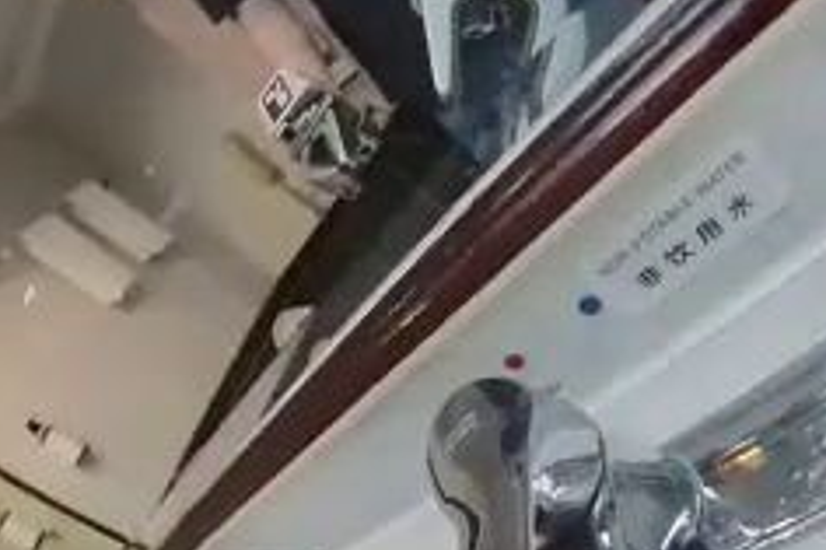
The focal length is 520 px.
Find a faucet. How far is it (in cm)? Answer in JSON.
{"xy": [572, 506], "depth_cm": 15.7}
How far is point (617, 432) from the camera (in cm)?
26.2
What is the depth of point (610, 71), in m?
0.188
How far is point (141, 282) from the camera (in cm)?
148.4
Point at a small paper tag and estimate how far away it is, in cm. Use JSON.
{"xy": [736, 194], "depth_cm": 20.7}
